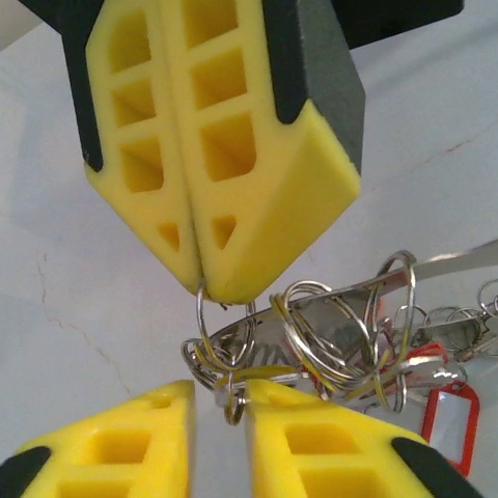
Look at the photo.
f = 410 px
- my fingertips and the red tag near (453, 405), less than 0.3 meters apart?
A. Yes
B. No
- A
